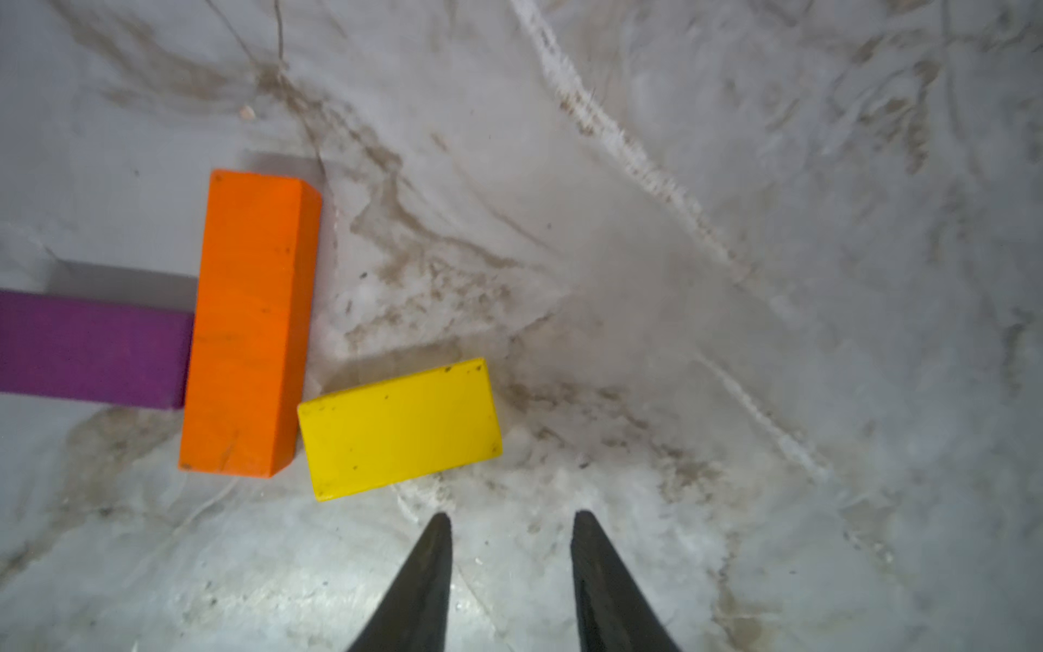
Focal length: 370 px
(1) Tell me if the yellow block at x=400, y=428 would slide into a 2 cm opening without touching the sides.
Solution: no
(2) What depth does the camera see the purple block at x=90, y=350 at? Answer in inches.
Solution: It's about 4.4 in away.
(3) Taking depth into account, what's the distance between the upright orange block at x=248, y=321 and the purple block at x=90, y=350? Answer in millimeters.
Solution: They're about 47 mm apart.
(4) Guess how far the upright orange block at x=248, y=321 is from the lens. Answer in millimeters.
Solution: Maybe 114 mm.
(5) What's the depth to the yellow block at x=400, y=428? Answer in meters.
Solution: Around 0.117 m.
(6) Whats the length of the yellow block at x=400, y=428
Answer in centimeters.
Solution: Roughly 6.1 cm at its longest.
